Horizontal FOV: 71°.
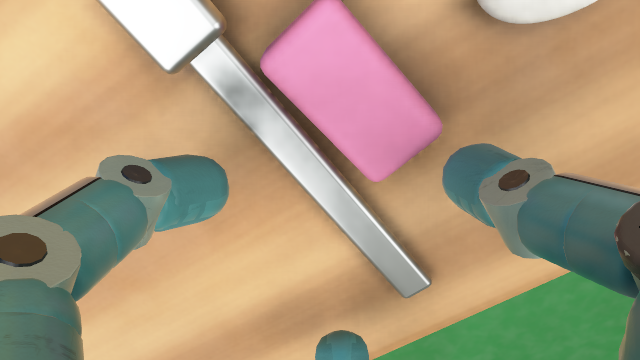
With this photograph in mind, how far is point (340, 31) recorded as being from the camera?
0.111 m

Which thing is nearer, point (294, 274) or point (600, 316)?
point (294, 274)

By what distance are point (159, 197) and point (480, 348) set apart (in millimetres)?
1359

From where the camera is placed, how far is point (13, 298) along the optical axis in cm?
6.3

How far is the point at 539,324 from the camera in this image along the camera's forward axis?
4.038ft

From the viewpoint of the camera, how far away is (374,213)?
0.148 meters

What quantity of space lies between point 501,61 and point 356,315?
0.342ft

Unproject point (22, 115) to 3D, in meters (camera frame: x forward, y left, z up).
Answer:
(0.136, 0.090, 0.020)

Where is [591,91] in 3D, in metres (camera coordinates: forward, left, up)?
(0.132, -0.080, 0.026)

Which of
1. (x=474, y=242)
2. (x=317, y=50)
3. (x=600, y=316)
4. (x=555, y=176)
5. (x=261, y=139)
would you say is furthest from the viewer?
(x=600, y=316)

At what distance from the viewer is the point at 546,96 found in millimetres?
133

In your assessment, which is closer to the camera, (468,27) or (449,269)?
(468,27)

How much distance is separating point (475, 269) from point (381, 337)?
4.7 cm

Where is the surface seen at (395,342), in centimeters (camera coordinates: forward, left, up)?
(18.1, -3.0, -6.6)

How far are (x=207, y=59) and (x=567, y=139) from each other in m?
0.111

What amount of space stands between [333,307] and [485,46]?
0.106 meters

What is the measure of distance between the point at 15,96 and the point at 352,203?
0.350ft

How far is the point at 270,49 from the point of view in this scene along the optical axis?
0.378 feet

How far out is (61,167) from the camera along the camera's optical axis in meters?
0.144

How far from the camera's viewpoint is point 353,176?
0.145 metres

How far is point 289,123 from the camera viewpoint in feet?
0.433

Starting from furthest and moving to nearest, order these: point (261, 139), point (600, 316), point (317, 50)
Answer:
1. point (600, 316)
2. point (261, 139)
3. point (317, 50)
